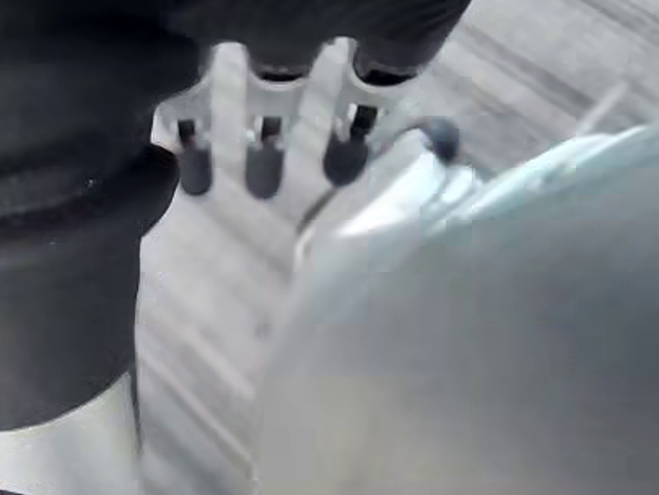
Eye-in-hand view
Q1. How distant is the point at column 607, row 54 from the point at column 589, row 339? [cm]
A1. About 50.7 centimeters, straight-line.

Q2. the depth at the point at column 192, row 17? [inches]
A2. The depth is 2.4 inches.

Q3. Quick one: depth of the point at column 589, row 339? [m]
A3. I'd say 0.110 meters.

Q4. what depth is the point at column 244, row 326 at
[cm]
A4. It's 59.9 centimeters away.

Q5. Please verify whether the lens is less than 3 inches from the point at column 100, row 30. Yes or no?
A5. yes

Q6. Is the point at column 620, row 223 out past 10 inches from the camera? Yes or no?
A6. no

